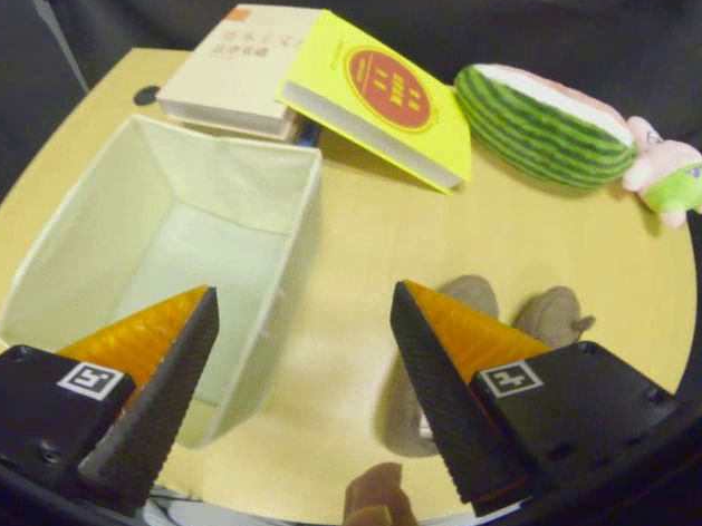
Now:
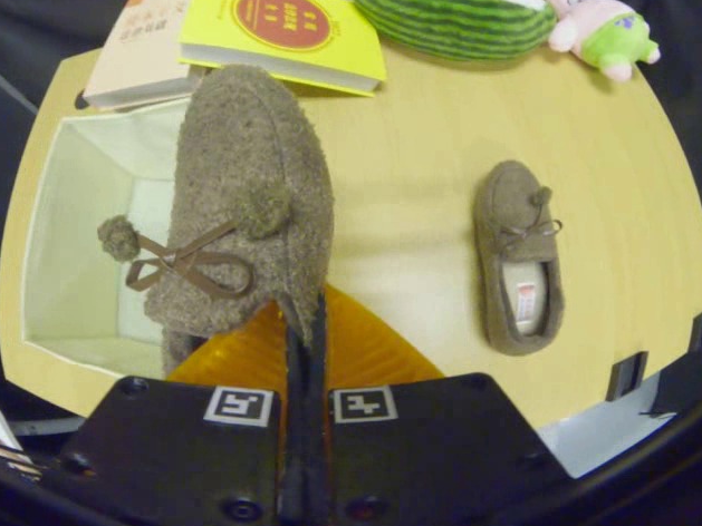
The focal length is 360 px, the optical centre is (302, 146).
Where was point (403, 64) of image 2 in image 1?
[484, 168]
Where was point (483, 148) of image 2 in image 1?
[537, 270]
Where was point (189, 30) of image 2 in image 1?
[298, 70]
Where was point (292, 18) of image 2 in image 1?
[399, 92]
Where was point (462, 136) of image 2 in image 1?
[520, 253]
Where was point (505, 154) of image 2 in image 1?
[555, 279]
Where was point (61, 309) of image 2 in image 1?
[45, 315]
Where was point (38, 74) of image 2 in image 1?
[103, 51]
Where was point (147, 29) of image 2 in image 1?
[245, 51]
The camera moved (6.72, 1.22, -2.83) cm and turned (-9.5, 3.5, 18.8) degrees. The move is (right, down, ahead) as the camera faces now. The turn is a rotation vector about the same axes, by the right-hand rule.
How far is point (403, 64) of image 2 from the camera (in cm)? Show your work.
Same point in image 1: (484, 168)
Lens distortion: too large to triangulate
Depth by eye: about 49.7 cm
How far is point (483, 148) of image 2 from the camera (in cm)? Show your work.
Same point in image 1: (537, 270)
Lens distortion: too large to triangulate
Depth by eye: about 40.2 cm
